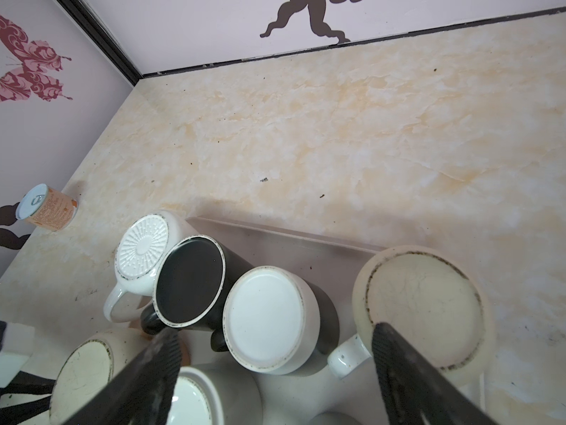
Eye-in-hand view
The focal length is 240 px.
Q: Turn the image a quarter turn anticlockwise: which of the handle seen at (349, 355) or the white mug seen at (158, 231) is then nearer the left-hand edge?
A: The white mug
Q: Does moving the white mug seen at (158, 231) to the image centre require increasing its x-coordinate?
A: Yes
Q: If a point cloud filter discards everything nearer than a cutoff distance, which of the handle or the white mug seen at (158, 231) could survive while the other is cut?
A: The white mug
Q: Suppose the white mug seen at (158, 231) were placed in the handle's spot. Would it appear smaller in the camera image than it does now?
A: No
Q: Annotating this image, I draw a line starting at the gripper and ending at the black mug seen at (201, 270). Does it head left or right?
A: Left
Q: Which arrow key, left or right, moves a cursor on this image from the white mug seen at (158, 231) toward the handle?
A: Right
